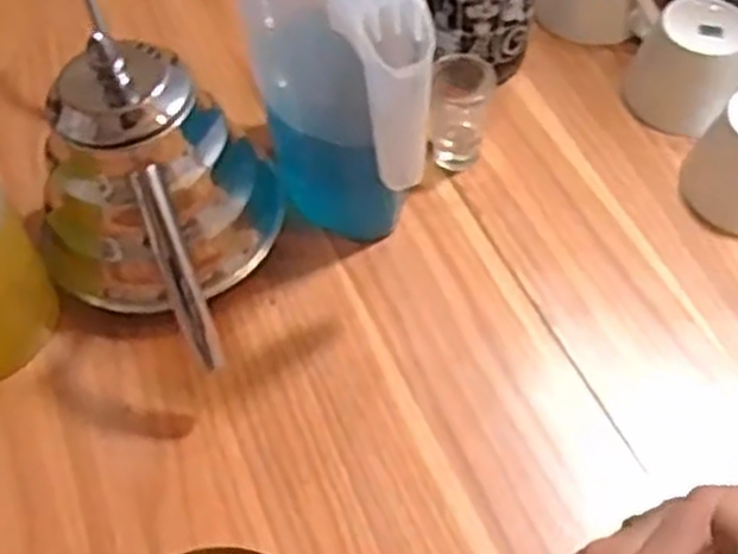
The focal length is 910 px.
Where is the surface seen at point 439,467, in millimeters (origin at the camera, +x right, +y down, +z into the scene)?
(39, 103, 495)

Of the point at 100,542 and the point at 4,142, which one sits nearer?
the point at 100,542

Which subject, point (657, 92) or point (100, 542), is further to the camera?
point (657, 92)

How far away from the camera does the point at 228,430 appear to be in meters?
0.513

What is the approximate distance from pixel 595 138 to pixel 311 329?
0.245 m

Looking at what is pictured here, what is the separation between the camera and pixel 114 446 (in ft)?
1.688

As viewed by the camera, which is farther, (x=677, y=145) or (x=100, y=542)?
(x=677, y=145)

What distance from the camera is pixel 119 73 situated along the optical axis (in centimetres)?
47.9

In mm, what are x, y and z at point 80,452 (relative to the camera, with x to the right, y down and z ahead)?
(-155, 94, 514)

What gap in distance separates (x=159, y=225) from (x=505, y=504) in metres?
0.231

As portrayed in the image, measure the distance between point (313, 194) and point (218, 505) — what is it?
0.194 meters

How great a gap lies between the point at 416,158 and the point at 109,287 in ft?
0.715

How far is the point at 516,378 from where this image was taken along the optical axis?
52.5 centimetres

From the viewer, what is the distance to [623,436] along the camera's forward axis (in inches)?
19.74

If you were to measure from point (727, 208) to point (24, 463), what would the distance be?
0.447m

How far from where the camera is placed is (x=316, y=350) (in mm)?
539

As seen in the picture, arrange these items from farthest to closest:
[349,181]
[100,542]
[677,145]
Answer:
1. [677,145]
2. [349,181]
3. [100,542]

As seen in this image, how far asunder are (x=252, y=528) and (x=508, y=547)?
0.132 m

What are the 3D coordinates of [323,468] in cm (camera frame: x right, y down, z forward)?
(-2.3, 10.3, 49.8)

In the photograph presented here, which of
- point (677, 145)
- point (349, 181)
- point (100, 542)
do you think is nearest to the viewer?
point (100, 542)

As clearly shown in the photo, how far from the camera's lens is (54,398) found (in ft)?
1.748

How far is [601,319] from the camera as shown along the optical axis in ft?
1.788

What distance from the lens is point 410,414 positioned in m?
0.513
